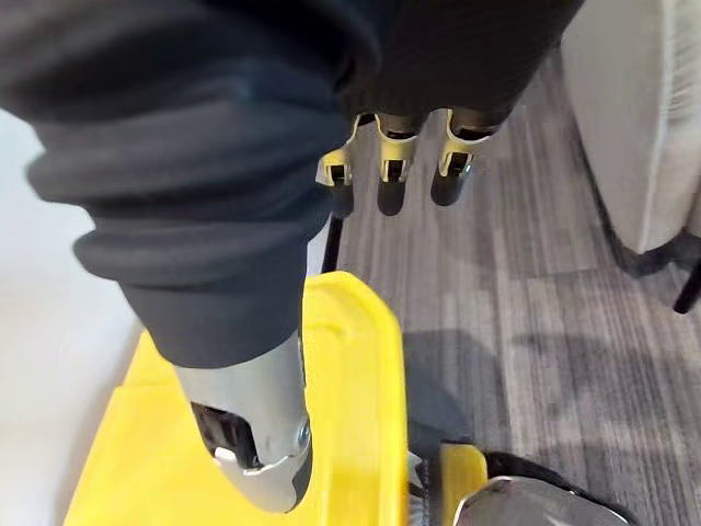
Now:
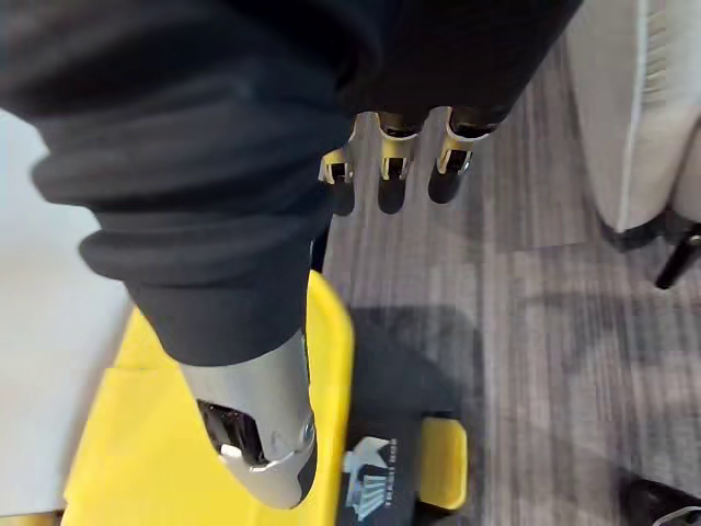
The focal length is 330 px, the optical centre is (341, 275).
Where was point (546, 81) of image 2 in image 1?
[544, 124]
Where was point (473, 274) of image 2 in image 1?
[487, 301]
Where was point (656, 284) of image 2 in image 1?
[674, 308]
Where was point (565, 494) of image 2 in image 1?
out of view
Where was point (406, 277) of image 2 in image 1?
[419, 305]
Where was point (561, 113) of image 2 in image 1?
[561, 151]
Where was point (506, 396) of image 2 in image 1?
[533, 426]
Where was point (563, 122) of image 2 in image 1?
[564, 159]
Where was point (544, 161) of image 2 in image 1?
[550, 194]
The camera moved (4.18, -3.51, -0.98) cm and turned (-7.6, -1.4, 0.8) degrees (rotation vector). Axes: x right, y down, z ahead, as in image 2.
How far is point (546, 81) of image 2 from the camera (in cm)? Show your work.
Same point in image 1: (544, 124)
Lens distortion: small
Corrected for the turn = (544, 124) rotated by (7.6, 1.4, -0.8) degrees = (569, 61)
Shift in x = 569 − 546 = 23 px
Pixels from centre = 569 − 341 = 228 px
Depth = (focal length × move right − pixels from centre × move ahead) / shift = (330 × 4.18 − 228 × (-0.98)) / 23 = (1379.4 − (-223.44)) / 23 = 1602.84 / 23 = 69.7 cm
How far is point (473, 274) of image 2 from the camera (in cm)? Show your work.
Same point in image 1: (487, 301)
Lens distortion: small
Corrected for the turn = (487, 301) rotated by (7.6, 1.4, -0.8) degrees = (497, 255)
Shift in x = 497 − 473 = 24 px
Pixels from centre = 497 − 341 = 156 px
Depth = (focal length × move right − pixels from centre × move ahead) / shift = (330 × 4.18 − 156 × (-0.98)) / 24 = (1379.4 − (-152.88)) / 24 = 1532.28 / 24 = 63.8 cm
